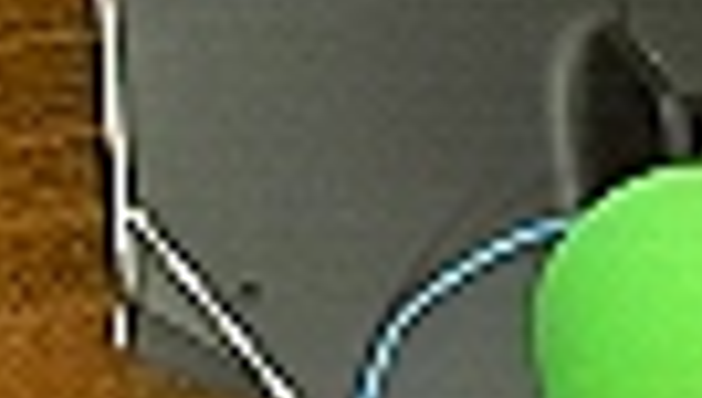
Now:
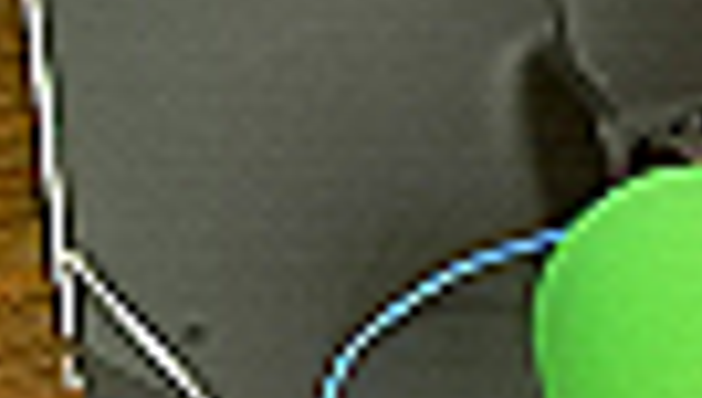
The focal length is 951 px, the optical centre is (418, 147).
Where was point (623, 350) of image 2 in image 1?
on the gripper
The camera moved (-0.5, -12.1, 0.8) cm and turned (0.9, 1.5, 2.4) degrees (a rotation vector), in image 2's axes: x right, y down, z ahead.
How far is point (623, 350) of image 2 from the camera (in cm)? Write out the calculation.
Match in image 1: it moves with the camera, so can't triangulate
Depth by eye ≈ 14.0 cm
